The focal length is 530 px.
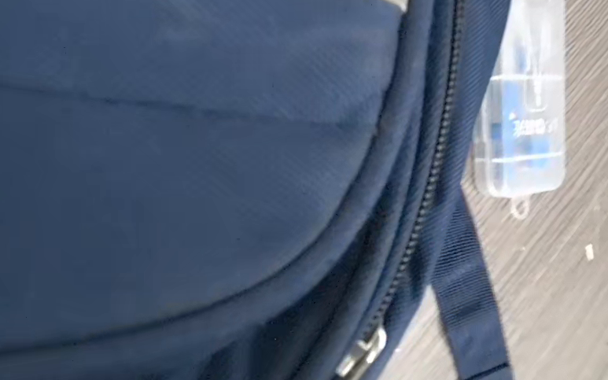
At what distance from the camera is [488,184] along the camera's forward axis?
0.720 ft

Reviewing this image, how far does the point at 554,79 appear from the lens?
22.0cm

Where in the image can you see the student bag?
(0, 180)

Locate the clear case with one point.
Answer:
(523,97)

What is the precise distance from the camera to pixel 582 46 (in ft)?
0.814

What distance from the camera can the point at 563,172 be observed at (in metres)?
0.232

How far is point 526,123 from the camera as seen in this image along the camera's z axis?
0.216 m

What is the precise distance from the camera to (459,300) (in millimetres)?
217

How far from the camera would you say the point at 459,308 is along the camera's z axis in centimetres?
21.7

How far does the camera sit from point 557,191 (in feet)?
0.800
